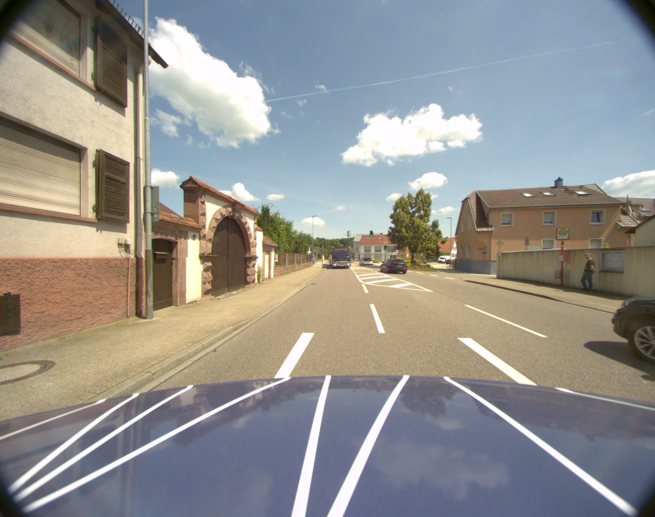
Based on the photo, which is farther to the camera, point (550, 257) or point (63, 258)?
point (550, 257)

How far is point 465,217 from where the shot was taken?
2868 centimetres

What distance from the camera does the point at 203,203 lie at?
27.1 ft

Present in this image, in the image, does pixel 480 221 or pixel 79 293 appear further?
pixel 480 221

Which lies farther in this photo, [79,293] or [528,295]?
[528,295]

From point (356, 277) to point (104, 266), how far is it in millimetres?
15470

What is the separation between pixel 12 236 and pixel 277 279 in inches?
500

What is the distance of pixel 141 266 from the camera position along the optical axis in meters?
5.16

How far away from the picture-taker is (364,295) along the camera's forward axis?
10089mm

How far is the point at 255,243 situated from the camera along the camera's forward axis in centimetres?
1281

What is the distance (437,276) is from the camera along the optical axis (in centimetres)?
2009

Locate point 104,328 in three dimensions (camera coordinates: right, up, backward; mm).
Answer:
(-4715, -1425, -4847)

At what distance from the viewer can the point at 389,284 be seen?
13.4 metres

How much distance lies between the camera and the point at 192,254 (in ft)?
25.1

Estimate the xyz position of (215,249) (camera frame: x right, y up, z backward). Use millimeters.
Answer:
(-4697, 462, -9532)

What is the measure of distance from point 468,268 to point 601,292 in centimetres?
1804

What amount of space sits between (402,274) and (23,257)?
21.9 metres

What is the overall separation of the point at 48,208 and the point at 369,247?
247 feet

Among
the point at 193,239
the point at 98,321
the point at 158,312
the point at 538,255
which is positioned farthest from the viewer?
the point at 538,255

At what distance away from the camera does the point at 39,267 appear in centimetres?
382

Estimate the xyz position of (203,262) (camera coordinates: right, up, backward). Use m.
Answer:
(-4.42, -0.05, -8.11)

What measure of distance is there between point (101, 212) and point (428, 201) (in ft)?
108

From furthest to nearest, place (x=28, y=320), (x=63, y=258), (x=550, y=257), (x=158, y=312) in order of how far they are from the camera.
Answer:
(x=550, y=257)
(x=158, y=312)
(x=63, y=258)
(x=28, y=320)
